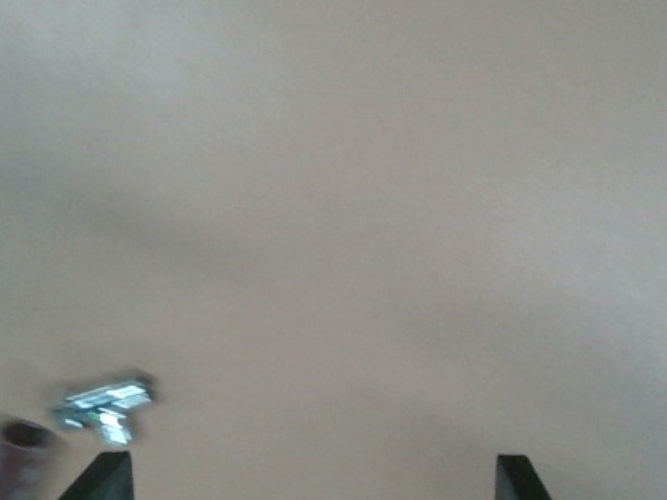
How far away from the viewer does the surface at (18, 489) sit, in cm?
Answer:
It's about 38.3 cm away.
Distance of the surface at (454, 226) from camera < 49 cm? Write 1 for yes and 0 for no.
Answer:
1
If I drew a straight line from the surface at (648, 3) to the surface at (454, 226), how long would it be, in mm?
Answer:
175 mm or so.
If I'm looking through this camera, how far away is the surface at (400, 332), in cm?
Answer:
38.6 cm or so.
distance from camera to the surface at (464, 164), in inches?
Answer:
14.7 in.
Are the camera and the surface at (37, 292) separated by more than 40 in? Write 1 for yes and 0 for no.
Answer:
0
